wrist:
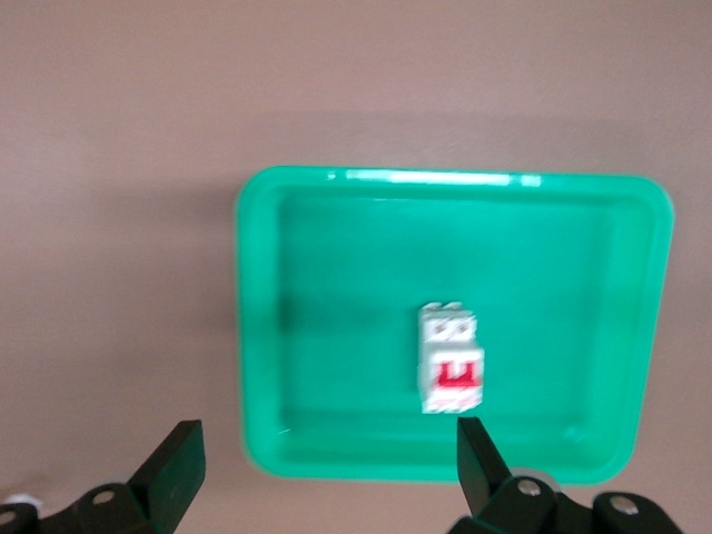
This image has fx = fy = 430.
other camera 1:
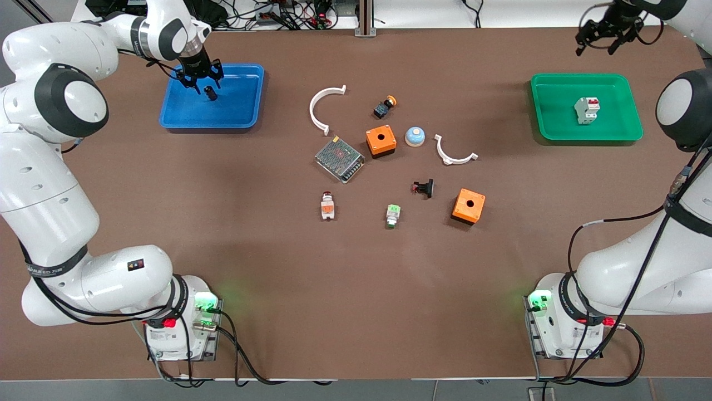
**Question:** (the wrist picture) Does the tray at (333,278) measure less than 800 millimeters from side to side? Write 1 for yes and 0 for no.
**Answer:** 1

